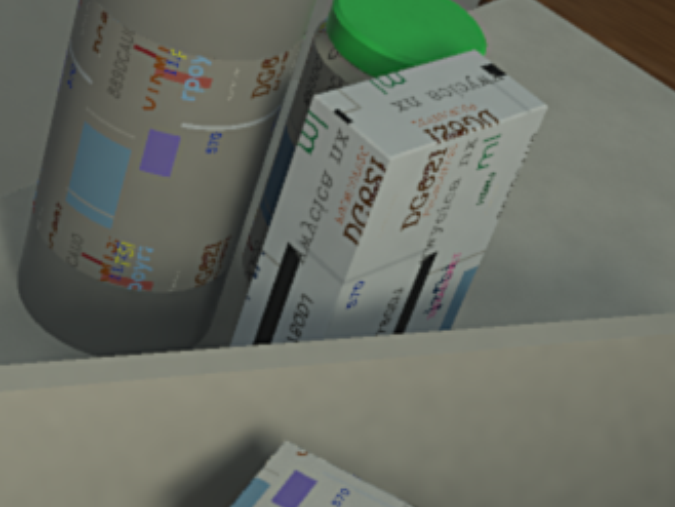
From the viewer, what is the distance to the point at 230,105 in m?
0.63

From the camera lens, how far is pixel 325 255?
0.62 meters

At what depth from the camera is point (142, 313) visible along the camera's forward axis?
68.5cm

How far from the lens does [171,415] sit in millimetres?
537

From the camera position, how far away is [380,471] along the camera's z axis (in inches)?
23.80

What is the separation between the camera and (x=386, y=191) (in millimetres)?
593

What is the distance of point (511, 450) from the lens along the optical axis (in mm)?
630
